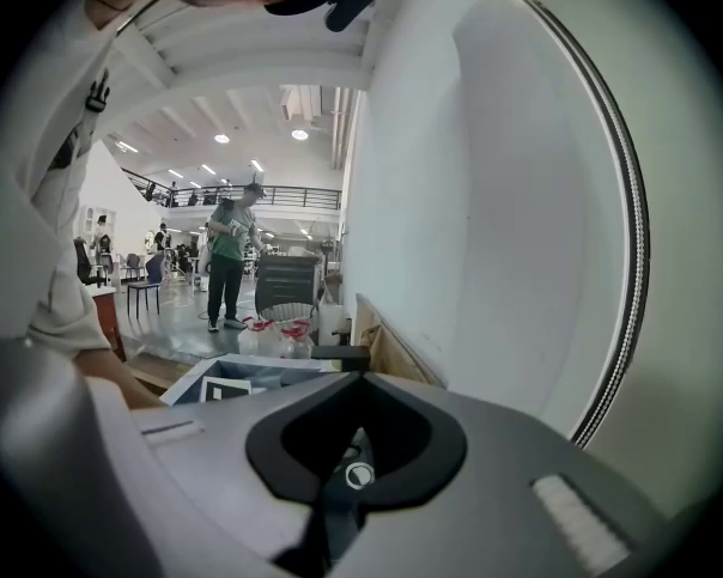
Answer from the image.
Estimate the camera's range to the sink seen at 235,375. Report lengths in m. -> 0.482 m
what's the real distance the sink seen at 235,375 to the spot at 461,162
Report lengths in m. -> 0.749 m
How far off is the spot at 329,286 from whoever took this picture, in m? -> 2.086 m
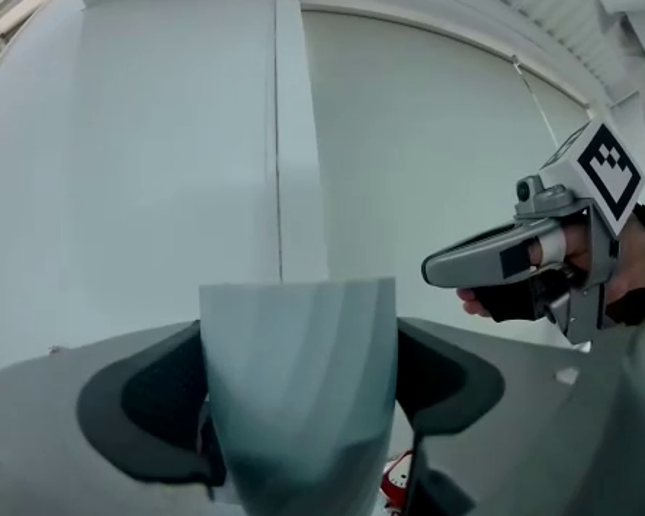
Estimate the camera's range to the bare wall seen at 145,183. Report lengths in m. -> 0.399 m
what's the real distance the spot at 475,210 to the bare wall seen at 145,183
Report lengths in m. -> 1.102 m
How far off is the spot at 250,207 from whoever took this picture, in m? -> 0.444 m
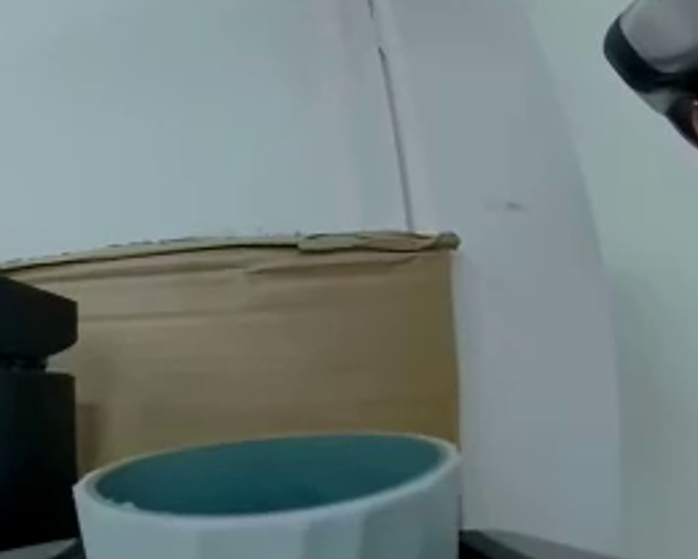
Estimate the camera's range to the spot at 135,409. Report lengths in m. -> 0.144 m
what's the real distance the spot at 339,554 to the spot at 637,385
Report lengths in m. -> 0.204 m
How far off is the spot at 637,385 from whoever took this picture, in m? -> 0.196 m
